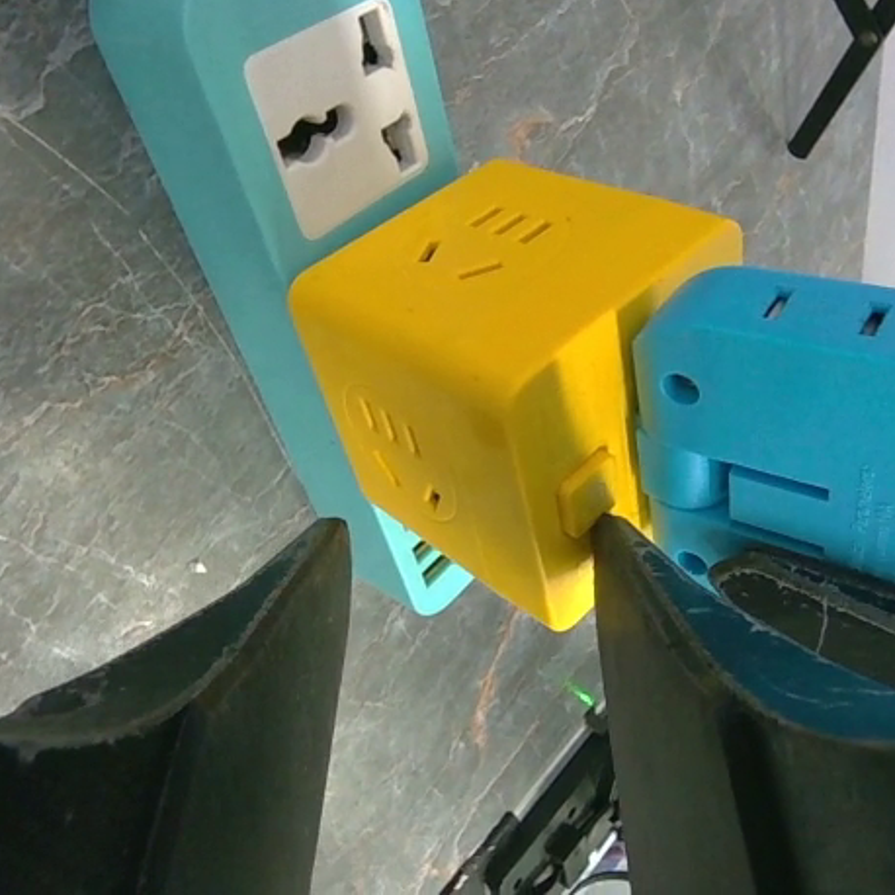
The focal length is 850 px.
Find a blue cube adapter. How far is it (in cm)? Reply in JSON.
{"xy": [847, 401], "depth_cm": 10.9}
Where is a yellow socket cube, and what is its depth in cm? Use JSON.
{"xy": [473, 313], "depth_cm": 13.3}
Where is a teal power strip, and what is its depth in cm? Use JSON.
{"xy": [266, 49], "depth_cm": 13.7}
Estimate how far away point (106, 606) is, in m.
0.185
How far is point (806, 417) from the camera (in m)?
0.114
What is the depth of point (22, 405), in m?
0.157
